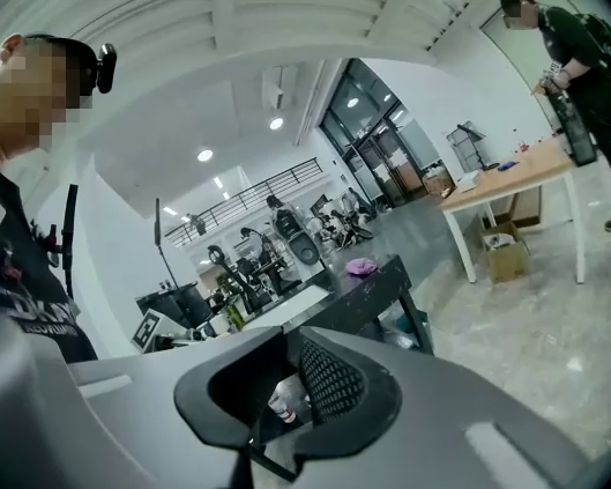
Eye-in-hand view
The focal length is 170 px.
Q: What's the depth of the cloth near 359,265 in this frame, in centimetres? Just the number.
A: 66
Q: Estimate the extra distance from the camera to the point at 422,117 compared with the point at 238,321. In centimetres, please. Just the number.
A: 205
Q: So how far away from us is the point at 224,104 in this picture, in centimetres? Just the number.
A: 386
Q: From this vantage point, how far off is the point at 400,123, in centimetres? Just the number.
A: 370
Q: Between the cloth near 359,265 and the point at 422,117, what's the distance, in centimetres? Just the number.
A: 428
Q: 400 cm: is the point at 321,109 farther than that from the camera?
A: Yes.
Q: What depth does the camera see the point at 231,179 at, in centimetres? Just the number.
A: 625
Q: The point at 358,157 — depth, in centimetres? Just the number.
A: 558
